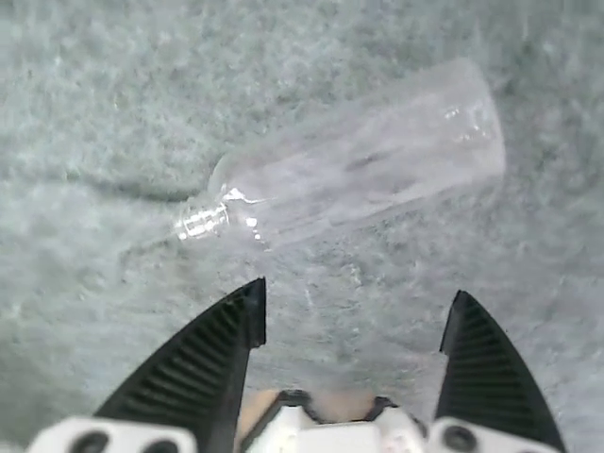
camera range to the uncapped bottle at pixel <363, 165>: 17.0 cm
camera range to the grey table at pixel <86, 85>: 15.8 cm
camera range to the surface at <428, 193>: 17.5 cm
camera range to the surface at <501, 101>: 15.8 cm
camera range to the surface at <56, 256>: 19.2 cm
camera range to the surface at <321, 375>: 22.3 cm
